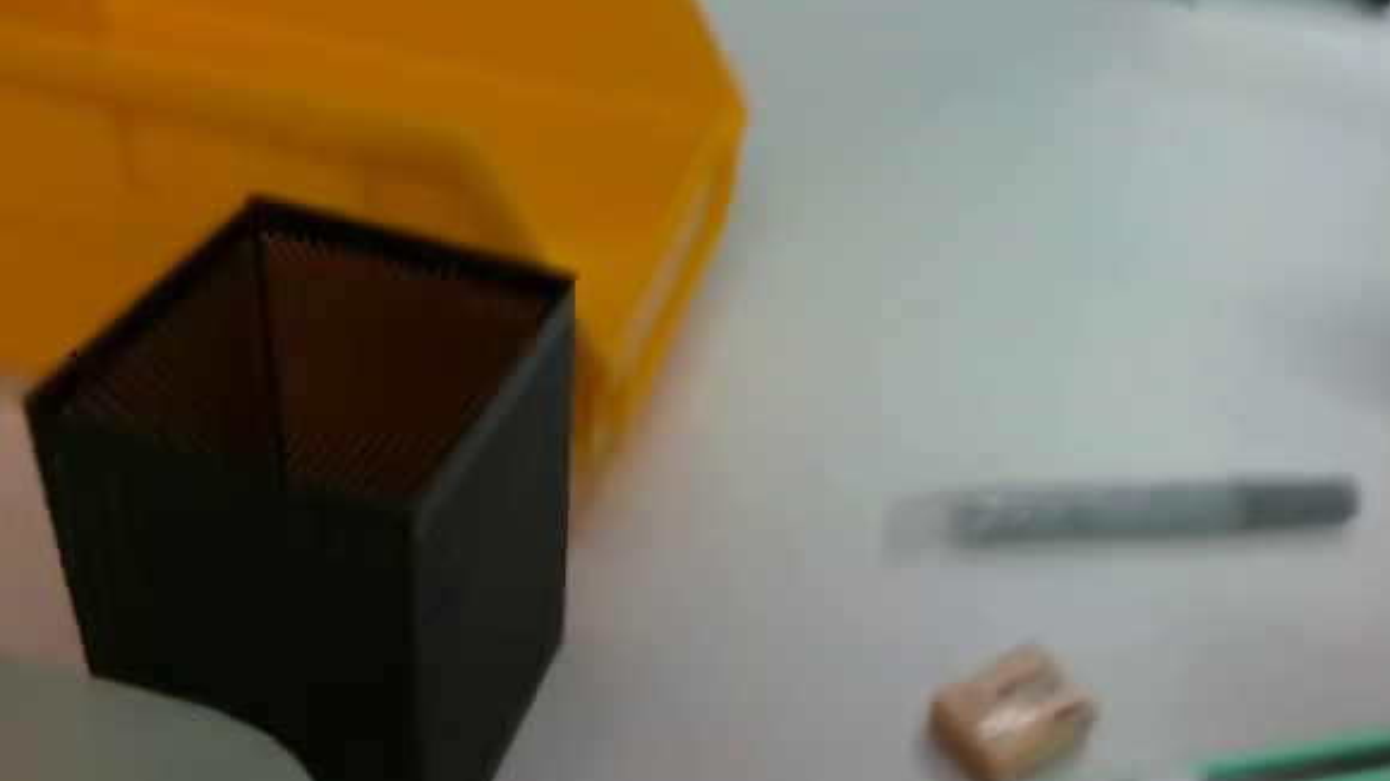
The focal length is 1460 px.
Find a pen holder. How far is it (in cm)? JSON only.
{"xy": [305, 458], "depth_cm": 33.5}
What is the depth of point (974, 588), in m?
0.377
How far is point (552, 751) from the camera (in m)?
0.325
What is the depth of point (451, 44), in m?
0.450
